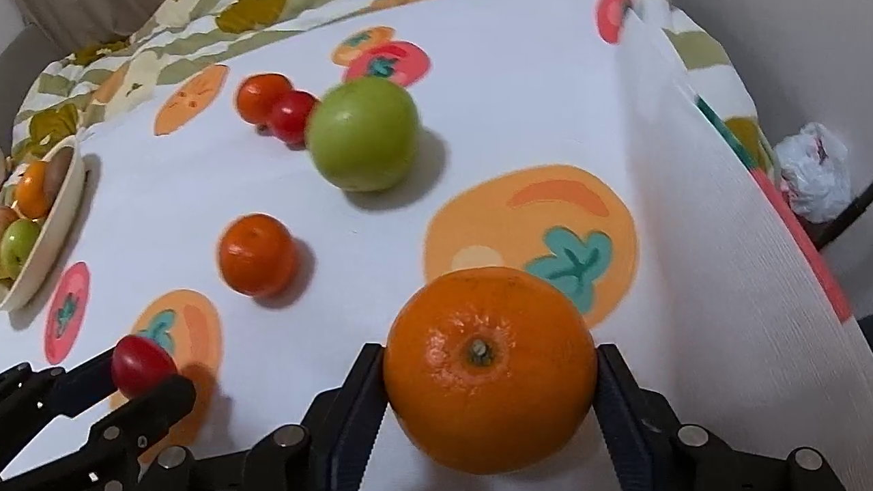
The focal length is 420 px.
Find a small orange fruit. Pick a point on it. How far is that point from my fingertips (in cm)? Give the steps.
Where the fingertips would meet: pixel (489, 362), depth ~ 12.9 cm
Small orange fruit: pixel (491, 354), depth ~ 9.3 cm
Forward = object depth - fingertip depth = 9.3 - 12.9 = -3.6 cm
Right of the fingertips ~ 0.0 cm
Down from the fingertips ~ -1.2 cm
Total distance = sqrt(forward**2 + right**2 + down**2) = sqrt((-3.6)**2 + 0.0**2 + (-1.2)**2) = 3.8 cm
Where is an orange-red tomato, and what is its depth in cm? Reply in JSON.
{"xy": [255, 255], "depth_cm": 15.5}
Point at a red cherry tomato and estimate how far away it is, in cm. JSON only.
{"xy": [289, 113], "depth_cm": 20.6}
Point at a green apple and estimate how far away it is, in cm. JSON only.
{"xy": [362, 132], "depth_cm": 16.1}
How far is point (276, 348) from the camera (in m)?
0.162
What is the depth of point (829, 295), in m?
0.080
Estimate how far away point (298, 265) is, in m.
0.182
